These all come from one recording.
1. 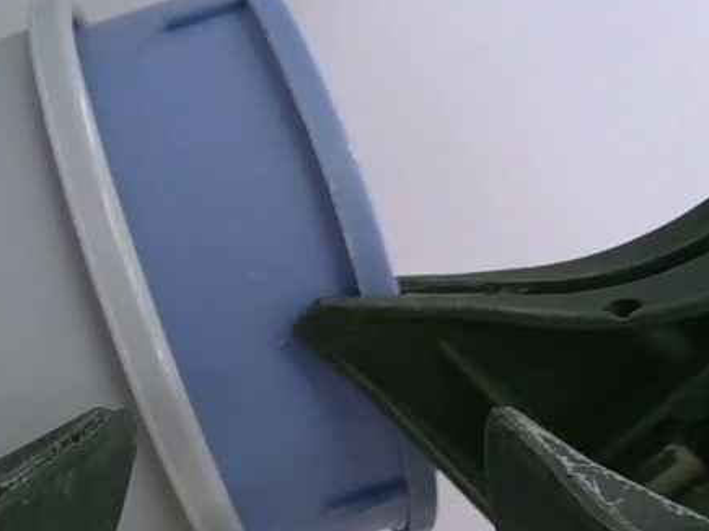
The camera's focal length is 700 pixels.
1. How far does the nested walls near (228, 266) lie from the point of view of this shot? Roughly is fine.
19 cm
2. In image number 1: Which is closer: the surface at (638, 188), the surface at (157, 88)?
The surface at (157, 88)
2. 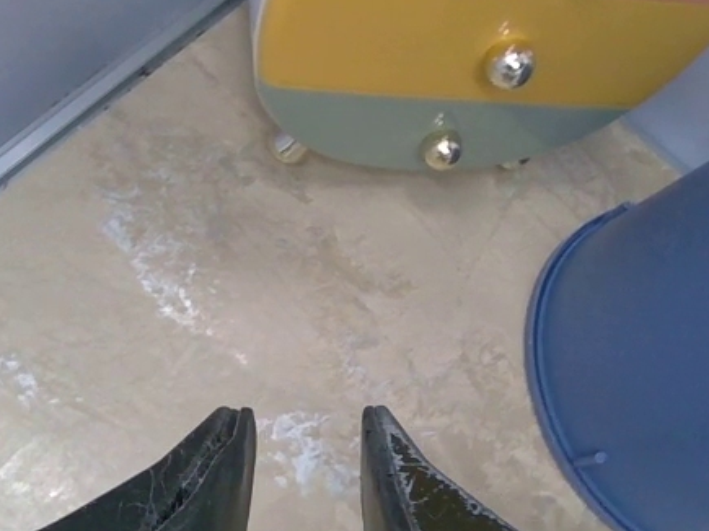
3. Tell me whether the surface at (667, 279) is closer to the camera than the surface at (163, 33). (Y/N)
Y
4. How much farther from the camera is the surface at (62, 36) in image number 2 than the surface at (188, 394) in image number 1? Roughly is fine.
21 cm
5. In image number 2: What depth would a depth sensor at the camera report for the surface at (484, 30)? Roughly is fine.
32 cm
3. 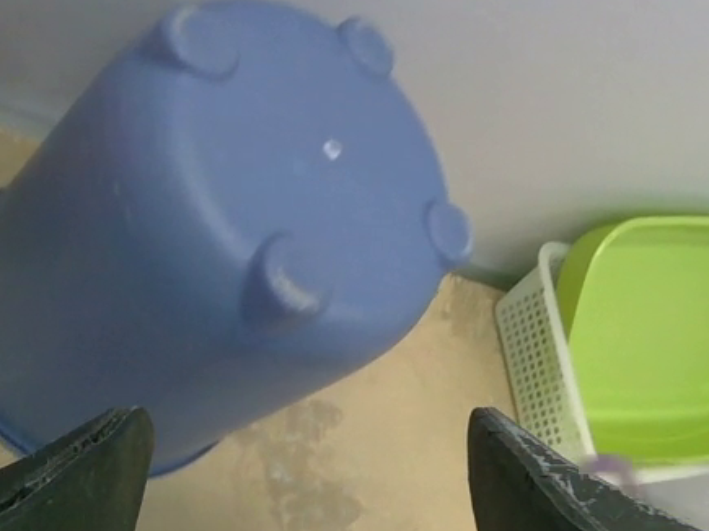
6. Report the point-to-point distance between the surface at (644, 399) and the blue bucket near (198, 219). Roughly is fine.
74 cm
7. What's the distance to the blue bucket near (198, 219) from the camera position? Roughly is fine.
29 cm
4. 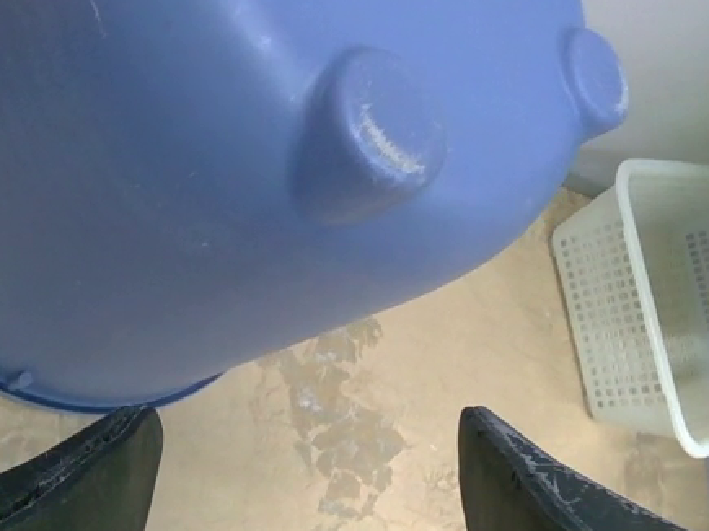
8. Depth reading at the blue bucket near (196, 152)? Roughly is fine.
18 cm
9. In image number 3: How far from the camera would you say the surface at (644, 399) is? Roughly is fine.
87 cm
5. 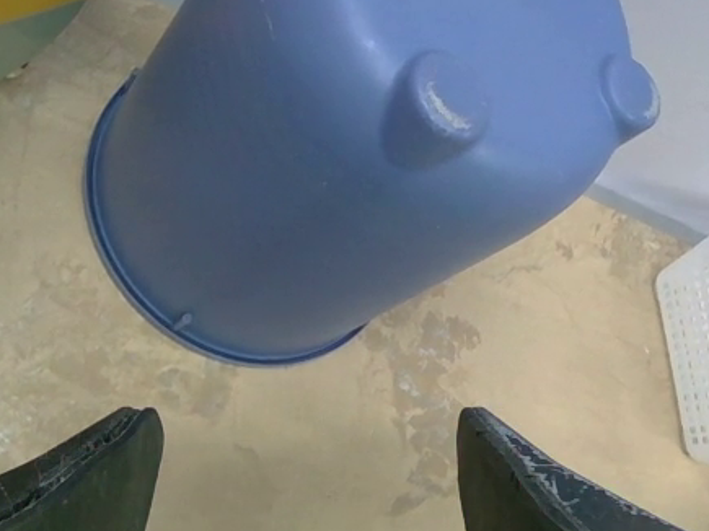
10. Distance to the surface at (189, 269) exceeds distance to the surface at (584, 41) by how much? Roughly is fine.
8 cm
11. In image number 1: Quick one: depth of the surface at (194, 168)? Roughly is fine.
19 cm
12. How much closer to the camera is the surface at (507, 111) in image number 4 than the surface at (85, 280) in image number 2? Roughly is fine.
17 cm
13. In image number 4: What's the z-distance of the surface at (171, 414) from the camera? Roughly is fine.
40 cm
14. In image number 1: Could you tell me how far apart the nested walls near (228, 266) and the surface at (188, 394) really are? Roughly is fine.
4 cm
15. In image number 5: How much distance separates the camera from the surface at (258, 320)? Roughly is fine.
42 cm
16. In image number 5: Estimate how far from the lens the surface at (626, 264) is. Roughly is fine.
73 cm
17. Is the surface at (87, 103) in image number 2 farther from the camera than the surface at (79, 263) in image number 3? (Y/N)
Y
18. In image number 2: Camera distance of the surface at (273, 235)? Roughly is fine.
42 cm
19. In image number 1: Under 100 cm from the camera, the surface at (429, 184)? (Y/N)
Y
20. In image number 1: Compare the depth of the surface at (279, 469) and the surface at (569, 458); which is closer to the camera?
The surface at (569, 458)
